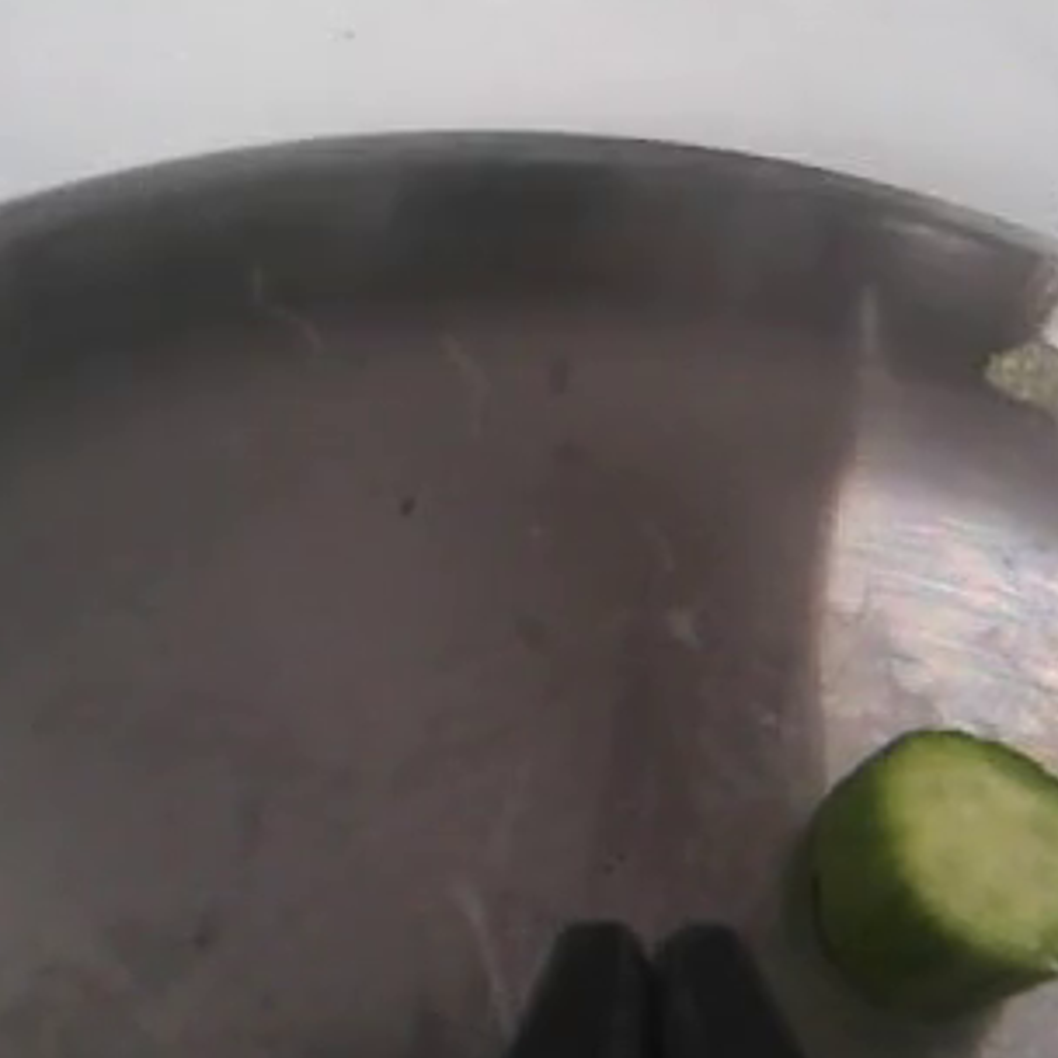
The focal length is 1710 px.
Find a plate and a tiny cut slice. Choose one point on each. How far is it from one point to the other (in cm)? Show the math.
Plate: pixel (220, 722), depth: about 12.6 cm
Tiny cut slice: pixel (965, 864), depth: about 12.7 cm
Offset across the image: about 5.6 cm
Depth offset = 12.7 - 12.6 = 0.1 cm
Straight-line distance = sqrt(offset across the image^2 + depth offset^2) = sqrt(5.6^2 + 0.1^2) = 5.6 cm
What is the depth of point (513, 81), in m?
0.171
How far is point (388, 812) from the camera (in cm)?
12.7
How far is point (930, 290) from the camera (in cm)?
16.9
